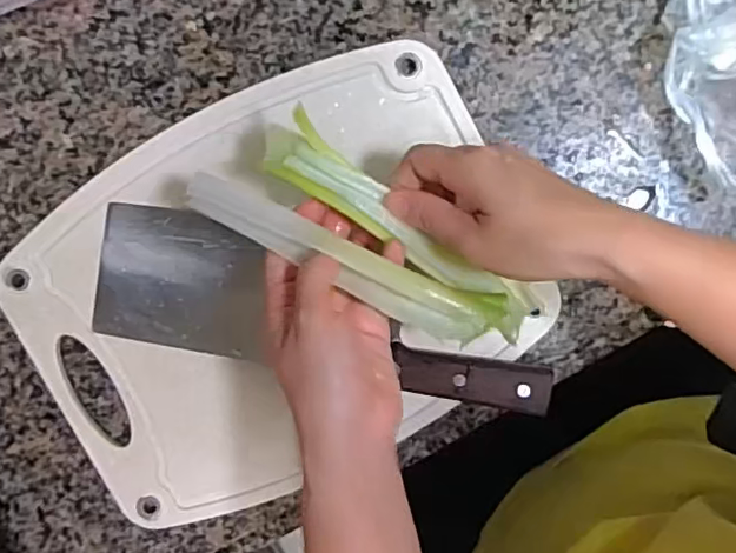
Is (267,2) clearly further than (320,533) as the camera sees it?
Yes

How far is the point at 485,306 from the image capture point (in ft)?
1.31

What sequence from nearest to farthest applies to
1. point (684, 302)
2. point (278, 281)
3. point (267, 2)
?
point (684, 302), point (278, 281), point (267, 2)

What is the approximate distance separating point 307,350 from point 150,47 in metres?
0.25

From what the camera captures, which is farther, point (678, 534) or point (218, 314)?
point (218, 314)

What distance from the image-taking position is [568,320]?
0.48 metres

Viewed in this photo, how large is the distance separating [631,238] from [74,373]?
14.99 inches

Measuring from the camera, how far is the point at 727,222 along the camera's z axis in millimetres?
474

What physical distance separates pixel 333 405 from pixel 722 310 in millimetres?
192

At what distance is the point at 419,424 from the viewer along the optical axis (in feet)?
1.56

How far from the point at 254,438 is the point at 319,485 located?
155mm

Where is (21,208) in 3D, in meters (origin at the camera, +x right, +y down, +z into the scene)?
(-0.242, -0.047, 0.478)

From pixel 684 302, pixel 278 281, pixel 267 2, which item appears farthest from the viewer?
pixel 267 2

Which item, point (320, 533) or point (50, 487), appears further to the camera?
point (50, 487)

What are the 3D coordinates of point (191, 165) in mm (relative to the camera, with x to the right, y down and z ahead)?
(-118, -75, 459)

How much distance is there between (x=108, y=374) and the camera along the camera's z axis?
0.49 m

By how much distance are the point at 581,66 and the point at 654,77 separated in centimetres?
4.9

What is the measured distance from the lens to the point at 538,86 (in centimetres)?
46.3

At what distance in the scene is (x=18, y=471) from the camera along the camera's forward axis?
1.643 feet

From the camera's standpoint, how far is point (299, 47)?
0.46 metres

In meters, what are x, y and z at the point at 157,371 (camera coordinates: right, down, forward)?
(-0.147, 0.066, 0.479)

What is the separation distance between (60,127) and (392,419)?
305mm

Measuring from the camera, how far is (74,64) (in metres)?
0.46
